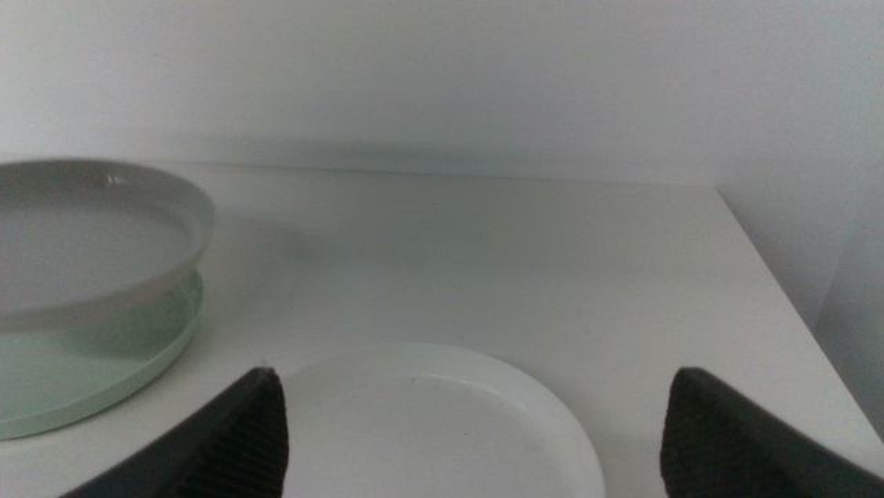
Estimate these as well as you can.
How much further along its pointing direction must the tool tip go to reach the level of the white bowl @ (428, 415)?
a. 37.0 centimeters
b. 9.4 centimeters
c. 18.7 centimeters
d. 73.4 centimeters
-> c. 18.7 centimeters
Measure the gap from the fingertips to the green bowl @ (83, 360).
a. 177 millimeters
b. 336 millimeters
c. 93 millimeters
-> b. 336 millimeters
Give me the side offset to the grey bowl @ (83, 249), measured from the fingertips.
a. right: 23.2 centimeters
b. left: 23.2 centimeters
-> b. left: 23.2 centimeters
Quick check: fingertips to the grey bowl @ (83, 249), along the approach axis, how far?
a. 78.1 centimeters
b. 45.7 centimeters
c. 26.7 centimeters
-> c. 26.7 centimeters
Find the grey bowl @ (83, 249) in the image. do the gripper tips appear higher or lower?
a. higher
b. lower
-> b. lower
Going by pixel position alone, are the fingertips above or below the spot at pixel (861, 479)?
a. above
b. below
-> a. above
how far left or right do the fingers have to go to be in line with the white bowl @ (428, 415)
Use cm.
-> left: 1.3 centimeters
